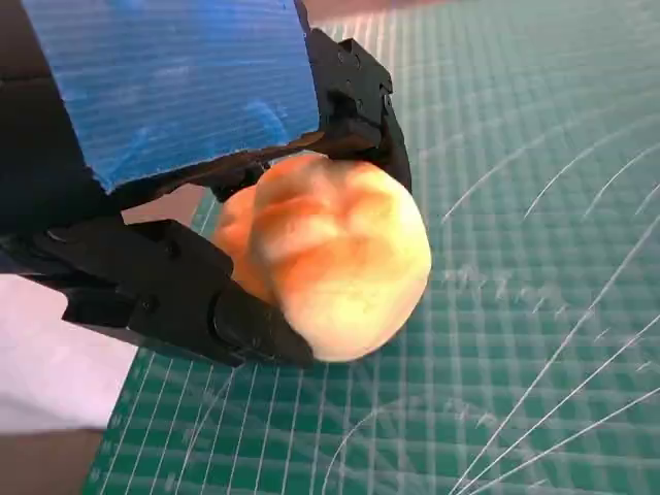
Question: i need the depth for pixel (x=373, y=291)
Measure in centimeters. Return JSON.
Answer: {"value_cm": 11}

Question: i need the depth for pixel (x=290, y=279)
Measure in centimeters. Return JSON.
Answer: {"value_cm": 12}

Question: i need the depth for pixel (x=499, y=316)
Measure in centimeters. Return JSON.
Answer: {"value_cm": 16}

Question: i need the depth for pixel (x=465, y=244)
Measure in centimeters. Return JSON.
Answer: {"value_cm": 18}

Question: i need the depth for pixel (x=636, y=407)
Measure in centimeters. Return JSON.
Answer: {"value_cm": 13}

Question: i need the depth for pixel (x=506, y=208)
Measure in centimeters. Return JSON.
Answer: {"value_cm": 19}

